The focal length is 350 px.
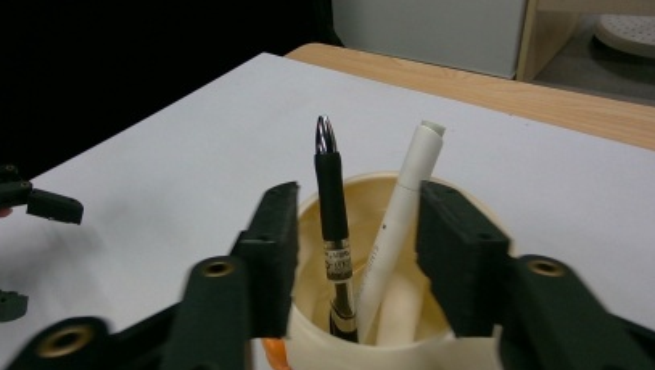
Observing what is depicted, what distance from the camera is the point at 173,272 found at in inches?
10.87

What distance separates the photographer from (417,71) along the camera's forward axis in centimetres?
47.4

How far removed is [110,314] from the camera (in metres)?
0.258

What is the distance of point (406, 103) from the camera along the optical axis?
38.7 cm

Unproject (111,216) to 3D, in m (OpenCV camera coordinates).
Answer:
(-0.214, 0.031, 0.346)

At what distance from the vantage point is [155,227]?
32.0 centimetres

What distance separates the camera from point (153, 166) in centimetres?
39.7

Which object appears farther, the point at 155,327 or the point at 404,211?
the point at 404,211

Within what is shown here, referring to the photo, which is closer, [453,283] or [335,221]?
[453,283]

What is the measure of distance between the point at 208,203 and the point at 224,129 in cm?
12.9

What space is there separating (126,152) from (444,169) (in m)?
0.378

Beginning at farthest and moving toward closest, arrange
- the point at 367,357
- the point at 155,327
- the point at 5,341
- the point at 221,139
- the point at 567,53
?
the point at 567,53 > the point at 221,139 > the point at 5,341 > the point at 367,357 > the point at 155,327

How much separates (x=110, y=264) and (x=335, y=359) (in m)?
0.265

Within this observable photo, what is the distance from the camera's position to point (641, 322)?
186 mm

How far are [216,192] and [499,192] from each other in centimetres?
25.1

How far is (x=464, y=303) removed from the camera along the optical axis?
7.5 cm

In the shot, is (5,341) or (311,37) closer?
(5,341)

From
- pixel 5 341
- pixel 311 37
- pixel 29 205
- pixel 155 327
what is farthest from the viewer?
pixel 311 37

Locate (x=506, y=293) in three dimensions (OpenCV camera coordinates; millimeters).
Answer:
(37, 22, 72)

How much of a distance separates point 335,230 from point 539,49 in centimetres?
162.7

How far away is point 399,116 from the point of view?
0.370 metres

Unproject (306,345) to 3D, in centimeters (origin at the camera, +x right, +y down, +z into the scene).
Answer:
(-0.7, 5.3, 11.5)

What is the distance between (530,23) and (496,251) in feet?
4.911
